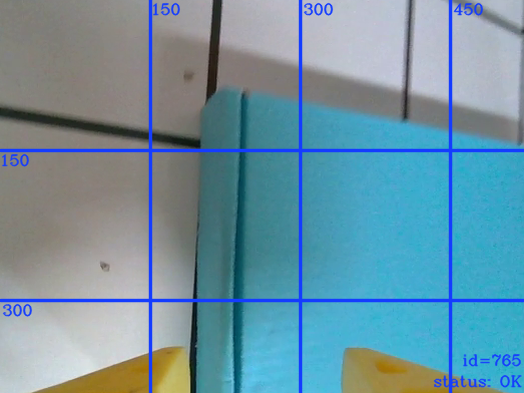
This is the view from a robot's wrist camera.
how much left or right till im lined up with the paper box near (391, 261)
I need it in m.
0.049 right
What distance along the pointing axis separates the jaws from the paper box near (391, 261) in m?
0.060
